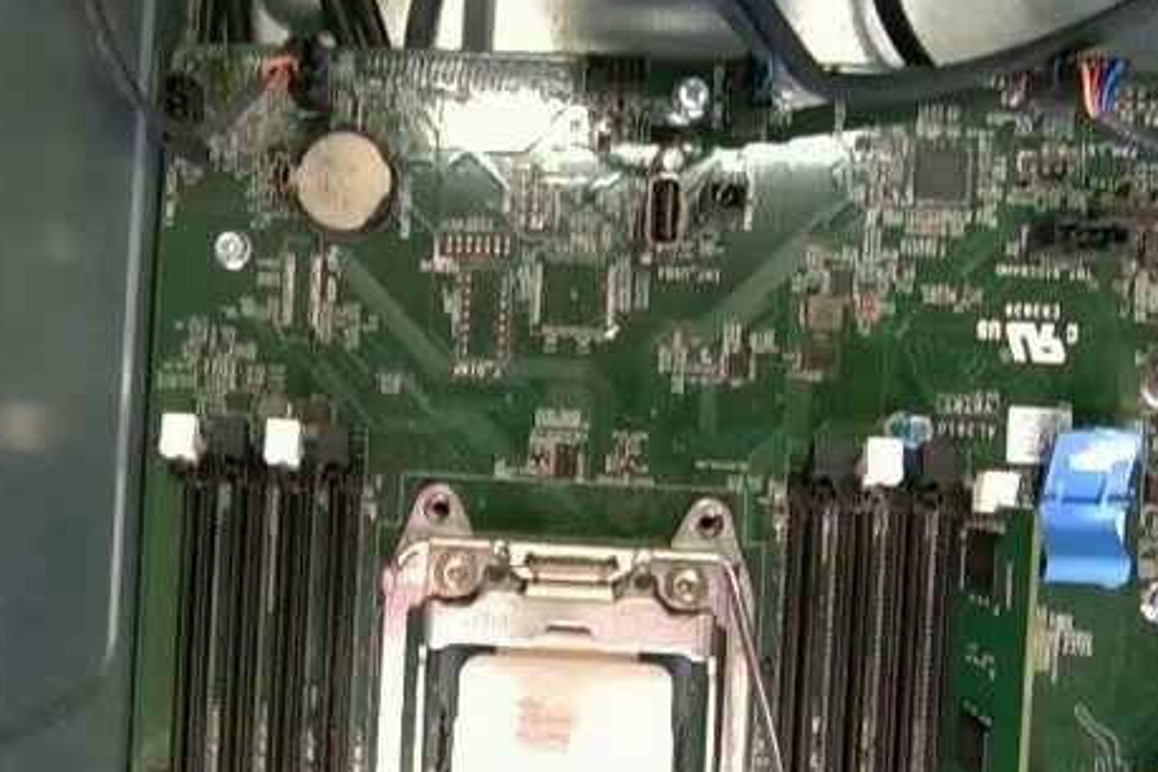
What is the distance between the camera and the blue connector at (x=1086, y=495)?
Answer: 19.9 centimeters
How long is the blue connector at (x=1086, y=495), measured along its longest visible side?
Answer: 3.0 centimeters
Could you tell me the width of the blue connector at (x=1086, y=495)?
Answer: 1.8 centimeters
